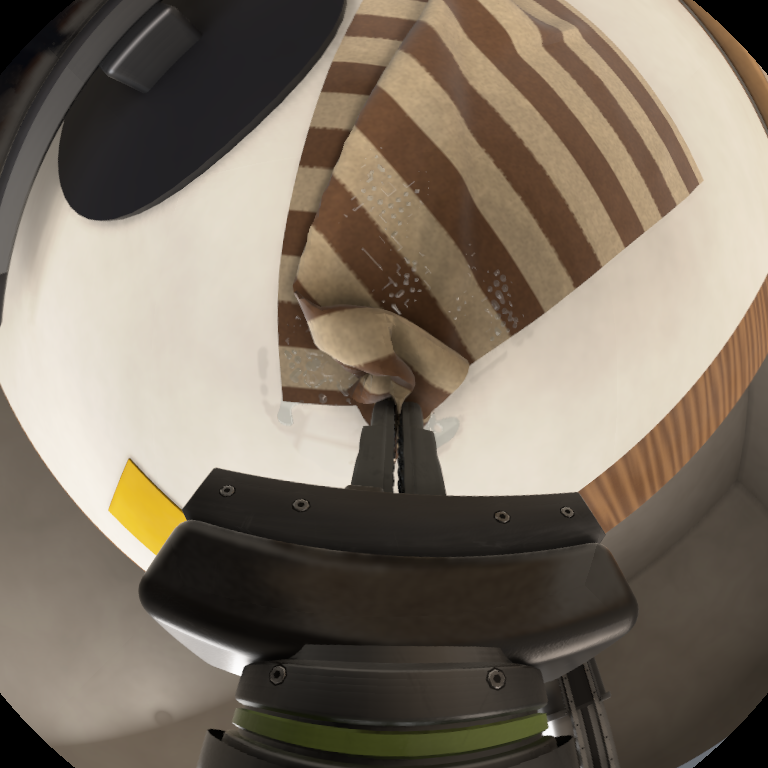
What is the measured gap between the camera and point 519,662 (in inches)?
1.27

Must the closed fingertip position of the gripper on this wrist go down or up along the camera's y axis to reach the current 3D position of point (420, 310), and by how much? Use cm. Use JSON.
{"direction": "up", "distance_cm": 5.5}

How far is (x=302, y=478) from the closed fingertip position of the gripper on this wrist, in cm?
8.6

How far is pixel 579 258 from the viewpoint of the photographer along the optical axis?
0.436 ft

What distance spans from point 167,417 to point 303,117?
0.221 meters

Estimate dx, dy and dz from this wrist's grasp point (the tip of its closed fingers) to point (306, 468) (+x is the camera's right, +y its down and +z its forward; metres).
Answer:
(-0.059, 0.039, 0.029)

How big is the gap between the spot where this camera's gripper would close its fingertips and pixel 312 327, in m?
0.067

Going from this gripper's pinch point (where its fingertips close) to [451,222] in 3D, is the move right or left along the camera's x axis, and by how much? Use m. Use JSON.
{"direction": "right", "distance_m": 0.026}

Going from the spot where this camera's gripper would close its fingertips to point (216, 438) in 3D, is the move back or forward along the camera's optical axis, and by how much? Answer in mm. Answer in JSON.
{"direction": "forward", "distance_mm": 24}

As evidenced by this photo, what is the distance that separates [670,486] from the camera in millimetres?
1161

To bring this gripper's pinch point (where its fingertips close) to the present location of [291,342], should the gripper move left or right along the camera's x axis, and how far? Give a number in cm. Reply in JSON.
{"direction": "left", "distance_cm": 5.8}

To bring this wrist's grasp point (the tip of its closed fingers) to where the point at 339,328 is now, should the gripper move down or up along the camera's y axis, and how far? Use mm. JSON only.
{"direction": "up", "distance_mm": 42}

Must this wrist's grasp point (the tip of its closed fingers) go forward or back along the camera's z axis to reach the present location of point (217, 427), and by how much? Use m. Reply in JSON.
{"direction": "forward", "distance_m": 0.020}

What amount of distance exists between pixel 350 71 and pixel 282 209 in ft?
0.306

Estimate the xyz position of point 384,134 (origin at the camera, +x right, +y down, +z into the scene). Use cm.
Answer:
(0.0, -12.3, 11.1)

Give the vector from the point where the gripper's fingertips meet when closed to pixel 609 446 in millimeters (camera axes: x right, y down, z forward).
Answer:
(167, 30, 17)

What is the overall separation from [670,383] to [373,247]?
244 mm

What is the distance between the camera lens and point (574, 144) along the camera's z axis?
107 mm

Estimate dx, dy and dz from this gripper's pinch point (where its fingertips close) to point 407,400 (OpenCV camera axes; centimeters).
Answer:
(0.6, -0.9, -0.1)

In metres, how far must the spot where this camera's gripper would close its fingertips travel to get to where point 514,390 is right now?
0.072
